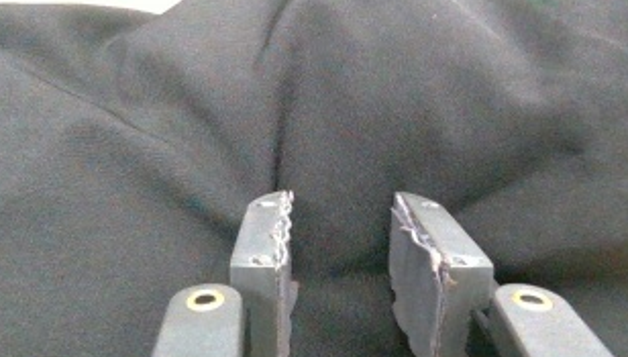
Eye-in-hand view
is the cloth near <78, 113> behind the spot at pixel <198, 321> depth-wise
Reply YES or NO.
YES

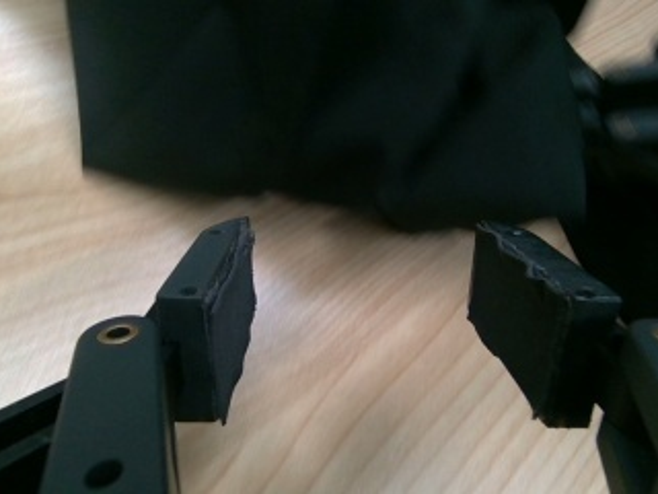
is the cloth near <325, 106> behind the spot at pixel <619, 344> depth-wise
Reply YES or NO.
YES

